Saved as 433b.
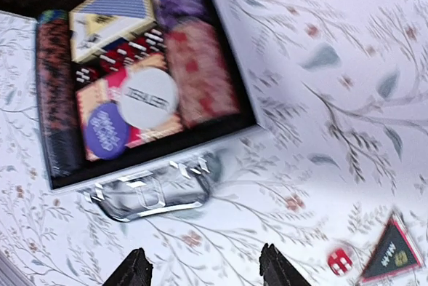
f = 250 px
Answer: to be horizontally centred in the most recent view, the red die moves left.
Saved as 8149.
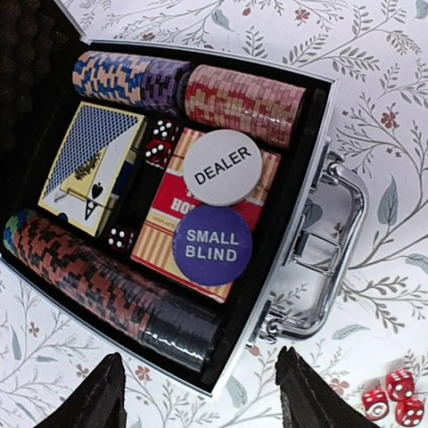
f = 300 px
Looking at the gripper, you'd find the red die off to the right in this shot.
